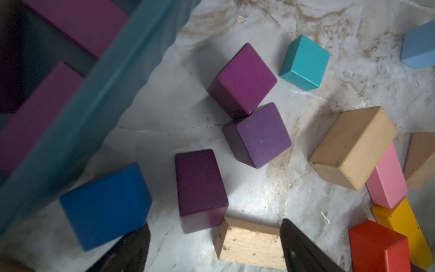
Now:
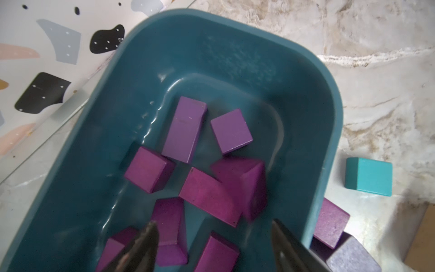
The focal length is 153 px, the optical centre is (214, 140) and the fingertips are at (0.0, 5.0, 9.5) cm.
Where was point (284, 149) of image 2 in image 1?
out of view
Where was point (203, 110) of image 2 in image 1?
out of view
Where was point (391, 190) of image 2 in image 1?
[319, 88]
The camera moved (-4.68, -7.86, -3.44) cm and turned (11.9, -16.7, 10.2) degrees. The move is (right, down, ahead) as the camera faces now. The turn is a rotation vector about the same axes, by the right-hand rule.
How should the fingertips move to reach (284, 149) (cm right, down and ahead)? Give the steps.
In image 1: out of view, so can't triangulate
Depth by eye ≈ 14.6 cm
Right of the camera = (x - centre x) · depth / focal length = (284 - 214) · 14.6 / 153 = 6.7 cm
Down from the camera = (y - centre y) · depth / focal length = (149 - 140) · 14.6 / 153 = 0.9 cm
From the fingertips = (right, down, depth) - fingertips = (6.7, 0.9, 14.6) - (0.0, 5.0, 9.5) = (6.7, -4.1, 5.1) cm
Would the fingertips close on that exact spot? no
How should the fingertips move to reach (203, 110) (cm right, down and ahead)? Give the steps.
In image 1: out of view, so can't triangulate
Depth by eye ≈ 14.9 cm
Right of the camera ≈ -1.2 cm
Down from the camera ≈ -2.7 cm
From the fingertips = (right, down, depth) - fingertips = (-1.2, -2.7, 14.9) - (0.0, 5.0, 9.5) = (-1.2, -7.7, 5.4) cm
Would the fingertips close on that exact spot? no
